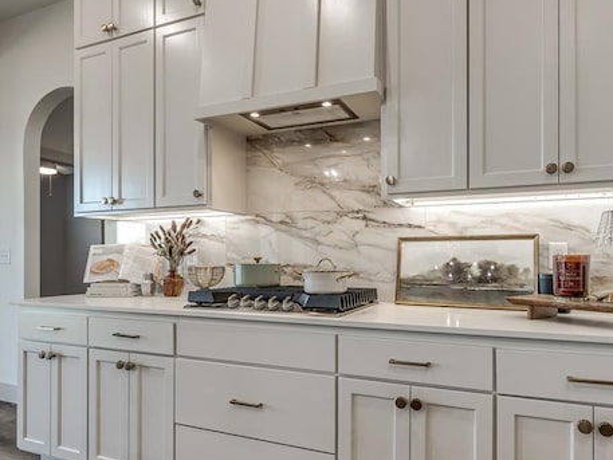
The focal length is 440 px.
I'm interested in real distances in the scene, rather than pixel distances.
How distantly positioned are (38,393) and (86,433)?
1.38 ft

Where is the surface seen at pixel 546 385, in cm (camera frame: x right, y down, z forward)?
(77, 50, 132)

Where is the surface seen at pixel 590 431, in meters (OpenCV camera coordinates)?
(0.87, 0.62, 1.24)

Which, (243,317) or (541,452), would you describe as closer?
(541,452)

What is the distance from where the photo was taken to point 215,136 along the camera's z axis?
2.48 metres

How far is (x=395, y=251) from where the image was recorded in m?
2.27

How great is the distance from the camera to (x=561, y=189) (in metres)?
1.68

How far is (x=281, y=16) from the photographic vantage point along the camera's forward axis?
7.14 feet

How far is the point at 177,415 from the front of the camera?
6.51 ft

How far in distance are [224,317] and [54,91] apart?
2.63 m

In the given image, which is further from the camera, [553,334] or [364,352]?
[364,352]

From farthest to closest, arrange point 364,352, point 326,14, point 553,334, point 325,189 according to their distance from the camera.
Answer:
point 325,189 → point 326,14 → point 364,352 → point 553,334

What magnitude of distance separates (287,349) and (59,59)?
3.02 m

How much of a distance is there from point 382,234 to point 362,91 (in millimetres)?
753

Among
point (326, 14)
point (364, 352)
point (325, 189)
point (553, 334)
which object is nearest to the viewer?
point (553, 334)

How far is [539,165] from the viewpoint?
1.66 meters

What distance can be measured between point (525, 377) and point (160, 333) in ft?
5.09

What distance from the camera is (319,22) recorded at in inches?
81.6

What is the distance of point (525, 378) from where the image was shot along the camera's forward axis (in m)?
1.35

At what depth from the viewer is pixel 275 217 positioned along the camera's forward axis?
2.64m

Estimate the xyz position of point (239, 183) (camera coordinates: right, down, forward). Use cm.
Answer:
(-39, -27, 267)

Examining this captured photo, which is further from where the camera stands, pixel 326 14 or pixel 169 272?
pixel 169 272

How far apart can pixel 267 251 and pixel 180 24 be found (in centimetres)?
131
